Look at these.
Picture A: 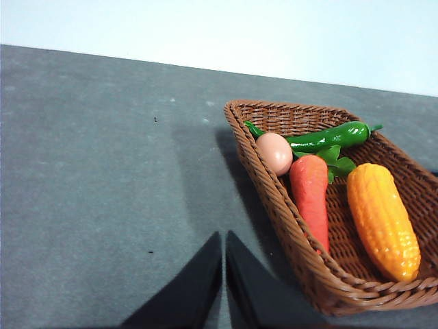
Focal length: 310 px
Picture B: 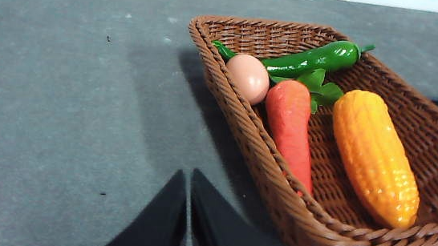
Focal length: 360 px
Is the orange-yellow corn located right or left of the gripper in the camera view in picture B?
right
